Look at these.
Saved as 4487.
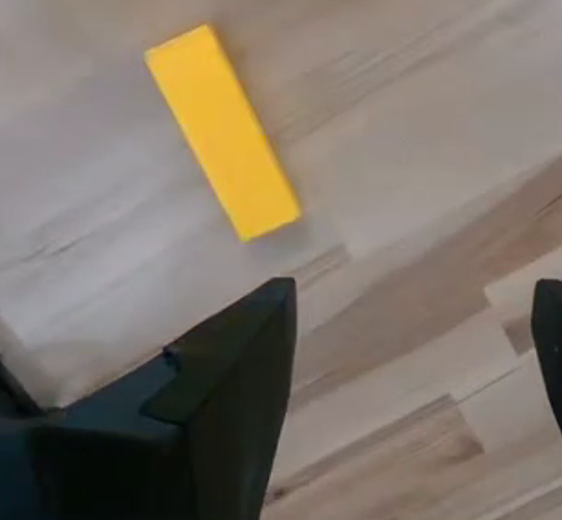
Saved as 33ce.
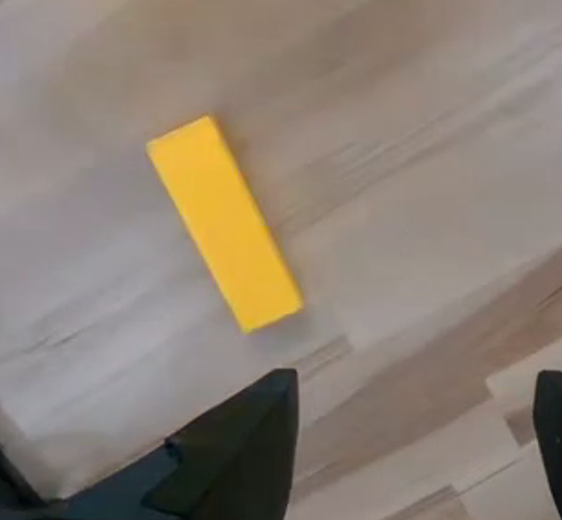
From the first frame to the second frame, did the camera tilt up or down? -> up
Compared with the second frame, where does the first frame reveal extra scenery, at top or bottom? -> bottom
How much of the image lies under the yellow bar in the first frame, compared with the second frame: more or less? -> more
